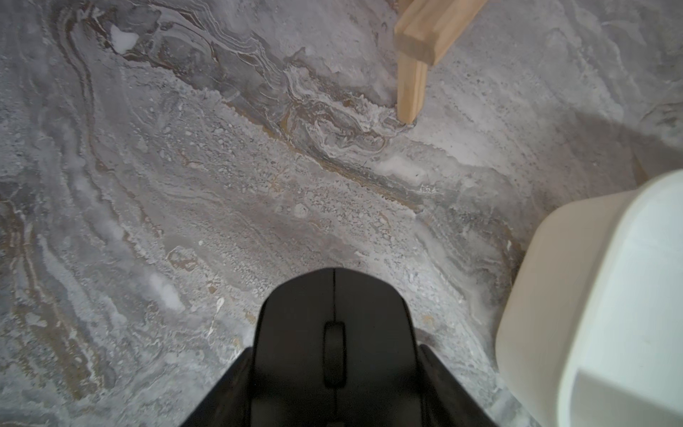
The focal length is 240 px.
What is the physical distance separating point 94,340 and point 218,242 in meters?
0.110

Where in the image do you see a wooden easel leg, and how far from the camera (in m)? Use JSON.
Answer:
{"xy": [410, 89], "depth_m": 0.150}

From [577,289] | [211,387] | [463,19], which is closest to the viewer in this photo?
[463,19]

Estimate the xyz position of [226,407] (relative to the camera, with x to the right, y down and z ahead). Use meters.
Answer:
(-0.030, 0.048, 0.065)

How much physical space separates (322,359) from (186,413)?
0.561 feet

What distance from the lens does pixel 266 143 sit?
0.580 feet

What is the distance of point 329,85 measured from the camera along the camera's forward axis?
7.01 inches

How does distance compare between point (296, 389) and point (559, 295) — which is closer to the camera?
point (296, 389)

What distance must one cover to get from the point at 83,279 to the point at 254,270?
4.89 inches

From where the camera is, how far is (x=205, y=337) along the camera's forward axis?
17.3cm

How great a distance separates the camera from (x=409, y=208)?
0.581 feet

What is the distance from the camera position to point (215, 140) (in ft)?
0.578

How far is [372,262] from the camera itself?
0.577 feet

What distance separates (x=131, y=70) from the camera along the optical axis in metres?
0.176

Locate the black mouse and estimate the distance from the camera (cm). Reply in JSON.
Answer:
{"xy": [332, 303], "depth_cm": 7.9}

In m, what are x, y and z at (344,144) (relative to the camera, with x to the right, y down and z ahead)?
(0.006, -0.051, 0.177)

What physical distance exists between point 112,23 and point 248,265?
0.643 ft

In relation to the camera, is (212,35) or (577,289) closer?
(577,289)

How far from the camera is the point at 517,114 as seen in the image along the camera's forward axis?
7.06 inches
